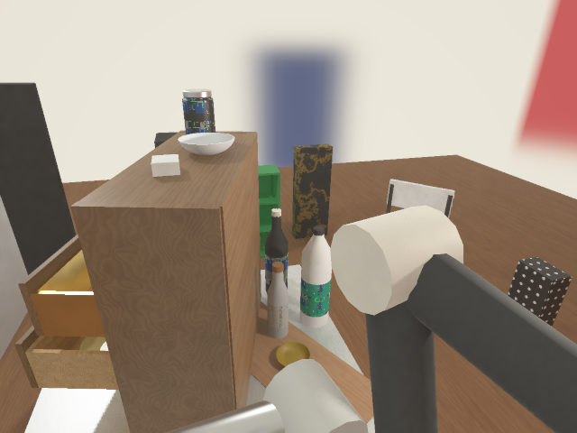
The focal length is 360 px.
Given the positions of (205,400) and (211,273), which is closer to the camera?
(211,273)

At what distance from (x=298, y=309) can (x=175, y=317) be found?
0.622m

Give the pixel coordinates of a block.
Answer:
(165, 165)

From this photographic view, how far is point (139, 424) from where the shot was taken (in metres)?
0.691

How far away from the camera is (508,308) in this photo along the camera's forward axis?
13.40 inches

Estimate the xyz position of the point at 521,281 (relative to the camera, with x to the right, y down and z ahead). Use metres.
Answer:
(1.386, 0.389, 2.126)

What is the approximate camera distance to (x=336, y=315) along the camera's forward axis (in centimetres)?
246.2

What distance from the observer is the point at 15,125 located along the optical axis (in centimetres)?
144.4

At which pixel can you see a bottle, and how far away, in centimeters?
(278, 304), 97.5 centimeters

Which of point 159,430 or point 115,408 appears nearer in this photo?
point 159,430

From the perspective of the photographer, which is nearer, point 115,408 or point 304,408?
point 304,408

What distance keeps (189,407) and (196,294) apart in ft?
0.858

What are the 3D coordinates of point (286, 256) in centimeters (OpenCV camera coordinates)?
(-0.7, 13.1, 116.3)

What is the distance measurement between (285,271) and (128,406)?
2.015ft

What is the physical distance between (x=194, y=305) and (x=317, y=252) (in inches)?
18.51

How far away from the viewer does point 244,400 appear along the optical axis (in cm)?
80.1

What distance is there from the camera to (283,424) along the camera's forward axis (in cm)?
28.4

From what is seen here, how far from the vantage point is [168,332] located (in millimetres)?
593

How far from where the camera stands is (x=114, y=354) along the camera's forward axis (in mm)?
616
